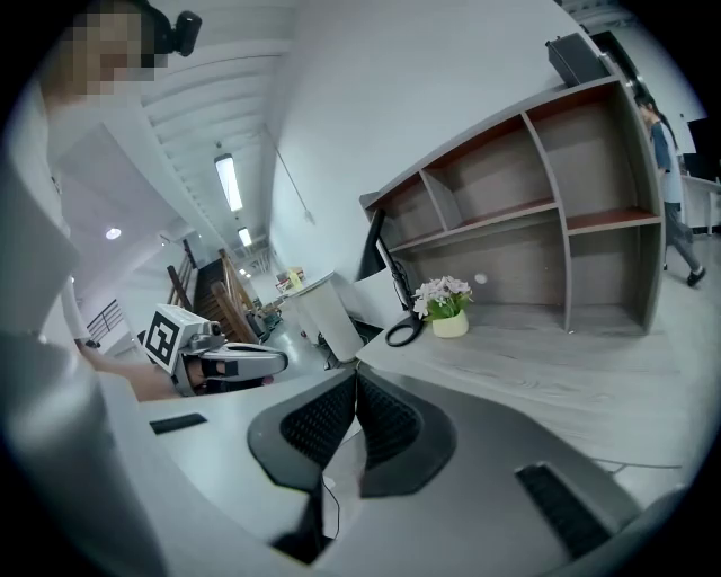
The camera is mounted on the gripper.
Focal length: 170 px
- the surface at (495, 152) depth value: 0.3 m.
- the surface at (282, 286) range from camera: 2.5 m.
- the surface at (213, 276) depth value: 3.2 m.
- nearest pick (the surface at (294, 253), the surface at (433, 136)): The surface at (433, 136).
